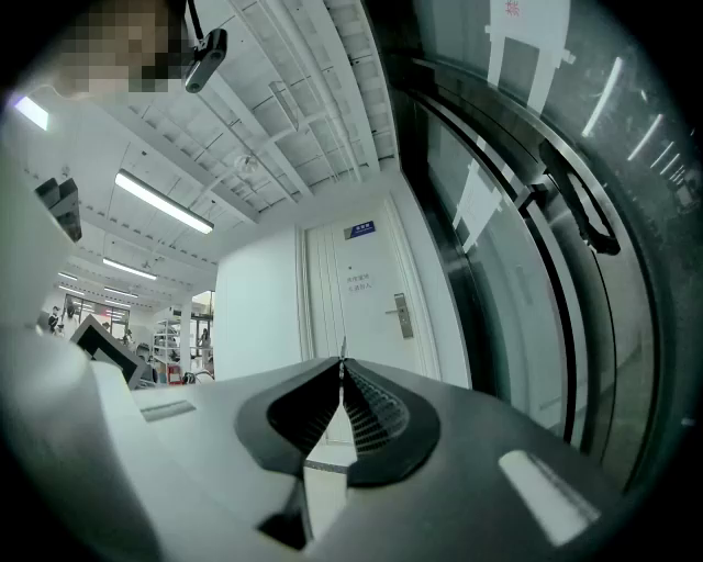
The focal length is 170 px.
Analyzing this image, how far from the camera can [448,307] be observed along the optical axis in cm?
103.5

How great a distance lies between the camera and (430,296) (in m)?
1.099

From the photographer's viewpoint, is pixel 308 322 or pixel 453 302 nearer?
pixel 453 302

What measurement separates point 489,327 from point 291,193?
2272mm

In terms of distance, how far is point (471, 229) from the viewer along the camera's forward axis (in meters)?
0.773

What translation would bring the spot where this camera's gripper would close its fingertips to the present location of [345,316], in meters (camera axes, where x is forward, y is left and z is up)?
(1.219, 0.031, -0.259)

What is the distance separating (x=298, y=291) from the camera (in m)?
1.472

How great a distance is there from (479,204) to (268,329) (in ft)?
6.129

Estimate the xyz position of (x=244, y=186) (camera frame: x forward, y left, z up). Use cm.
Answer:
(159.5, 123.2, 108.0)

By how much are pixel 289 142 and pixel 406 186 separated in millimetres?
1167

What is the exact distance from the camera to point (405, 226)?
4.214ft

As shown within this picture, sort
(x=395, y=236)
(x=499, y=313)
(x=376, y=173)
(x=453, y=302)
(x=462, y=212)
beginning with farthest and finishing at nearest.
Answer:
(x=376, y=173) > (x=395, y=236) > (x=453, y=302) > (x=462, y=212) > (x=499, y=313)

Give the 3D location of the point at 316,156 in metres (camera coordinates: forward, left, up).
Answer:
(1.429, 0.333, 1.228)

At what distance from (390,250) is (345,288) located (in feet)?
1.586

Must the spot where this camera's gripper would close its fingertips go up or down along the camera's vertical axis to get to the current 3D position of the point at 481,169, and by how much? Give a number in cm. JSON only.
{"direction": "up", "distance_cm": 50.0}

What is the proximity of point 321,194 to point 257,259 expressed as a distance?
104.7 centimetres

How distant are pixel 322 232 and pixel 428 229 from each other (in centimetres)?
98.2

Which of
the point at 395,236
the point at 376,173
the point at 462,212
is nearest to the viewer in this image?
the point at 462,212

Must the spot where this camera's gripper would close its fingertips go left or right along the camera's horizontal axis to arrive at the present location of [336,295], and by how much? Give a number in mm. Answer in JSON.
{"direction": "left", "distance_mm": 107}

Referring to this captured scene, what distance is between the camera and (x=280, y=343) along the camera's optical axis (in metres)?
1.421

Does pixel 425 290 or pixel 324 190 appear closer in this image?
pixel 425 290

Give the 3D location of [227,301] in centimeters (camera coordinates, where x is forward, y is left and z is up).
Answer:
(184.1, 156.9, -29.5)

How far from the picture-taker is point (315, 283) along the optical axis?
1495 mm

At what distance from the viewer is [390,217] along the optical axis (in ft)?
4.418

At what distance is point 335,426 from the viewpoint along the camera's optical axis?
1.054 m

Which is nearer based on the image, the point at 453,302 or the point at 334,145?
the point at 453,302

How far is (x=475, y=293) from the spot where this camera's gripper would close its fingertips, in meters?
1.127
